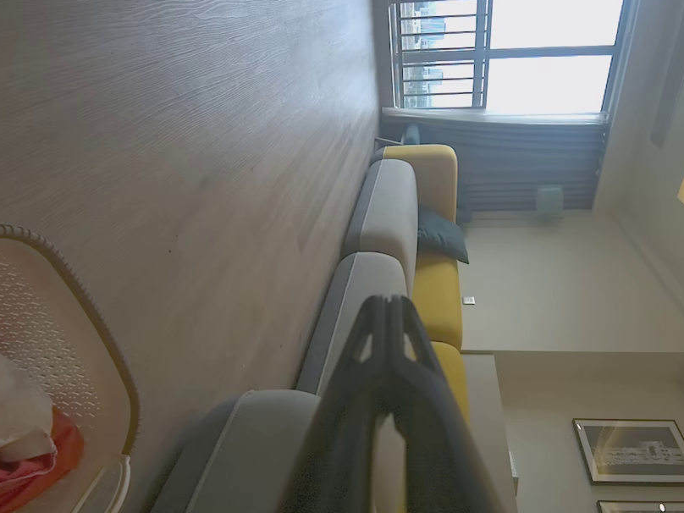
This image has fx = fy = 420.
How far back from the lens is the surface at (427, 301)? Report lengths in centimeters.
246.6 cm

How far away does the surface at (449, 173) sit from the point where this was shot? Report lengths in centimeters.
301.9 cm

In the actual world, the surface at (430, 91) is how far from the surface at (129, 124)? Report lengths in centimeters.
353.0 cm

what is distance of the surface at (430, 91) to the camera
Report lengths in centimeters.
378.5 cm

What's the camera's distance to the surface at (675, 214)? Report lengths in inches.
120.3 in

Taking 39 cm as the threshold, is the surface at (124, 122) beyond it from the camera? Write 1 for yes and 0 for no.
1

